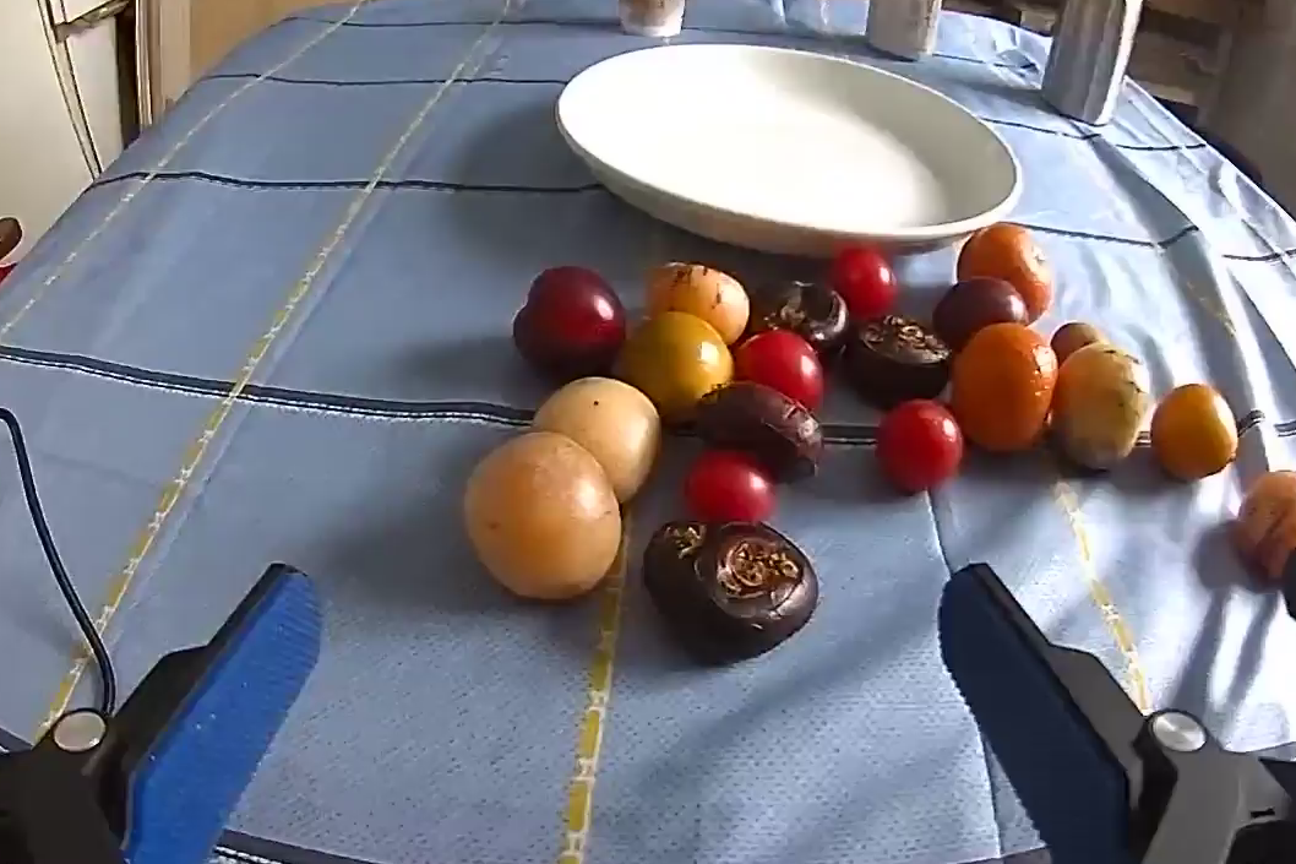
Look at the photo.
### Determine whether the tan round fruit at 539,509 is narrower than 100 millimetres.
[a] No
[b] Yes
[b]

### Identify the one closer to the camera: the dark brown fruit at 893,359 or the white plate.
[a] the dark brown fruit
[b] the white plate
[a]

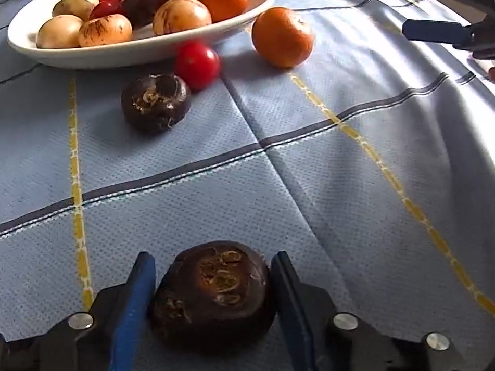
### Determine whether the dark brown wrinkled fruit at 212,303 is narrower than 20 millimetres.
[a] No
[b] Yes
[a]

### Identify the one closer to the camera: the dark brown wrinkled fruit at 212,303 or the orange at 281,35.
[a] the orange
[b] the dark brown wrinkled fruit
[b]

